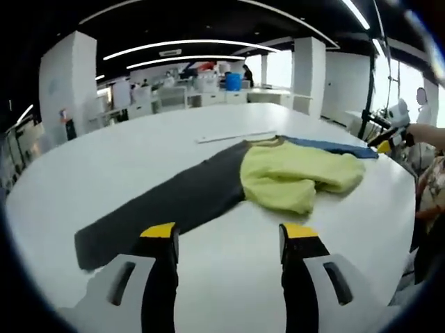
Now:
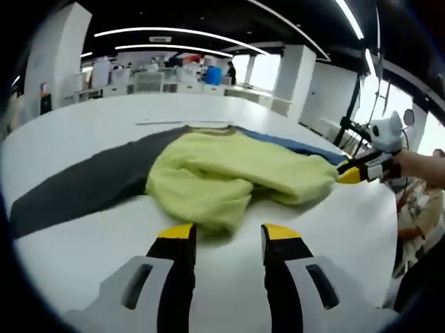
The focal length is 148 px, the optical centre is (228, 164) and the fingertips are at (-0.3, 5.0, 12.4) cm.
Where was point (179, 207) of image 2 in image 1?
[278, 204]
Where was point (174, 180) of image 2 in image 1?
[264, 186]
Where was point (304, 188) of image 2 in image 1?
[344, 180]
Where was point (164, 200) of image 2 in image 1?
[265, 202]
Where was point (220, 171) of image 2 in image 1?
[292, 175]
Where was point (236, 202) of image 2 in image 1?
[309, 195]
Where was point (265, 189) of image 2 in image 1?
[321, 183]
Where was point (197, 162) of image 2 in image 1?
[276, 171]
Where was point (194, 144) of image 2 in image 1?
[260, 156]
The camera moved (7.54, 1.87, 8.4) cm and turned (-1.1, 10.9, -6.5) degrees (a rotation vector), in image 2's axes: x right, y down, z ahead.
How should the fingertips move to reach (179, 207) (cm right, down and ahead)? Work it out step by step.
Match in image 1: (278, 204)
Lens distortion: too large to triangulate
Depth ≈ 13.5 cm
Right of the camera ≈ -4.9 cm
Down from the camera ≈ 4.2 cm
Offset = (right, down, depth) − fingertips = (-4.9, 4.2, 13.5) − (-0.3, 5.0, 12.4) = (-4.6, -0.8, 1.1) cm
Between the fingers? maybe
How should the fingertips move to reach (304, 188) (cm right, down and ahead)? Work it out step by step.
Match in image 1: (344, 180)
Lens distortion: too large to triangulate
Depth ≈ 17.2 cm
Right of the camera ≈ 9.8 cm
Down from the camera ≈ 3.1 cm
Offset = (right, down, depth) − fingertips = (9.8, 3.1, 17.2) − (-0.3, 5.0, 12.4) = (10.1, -1.9, 4.8) cm
Between the fingers? no
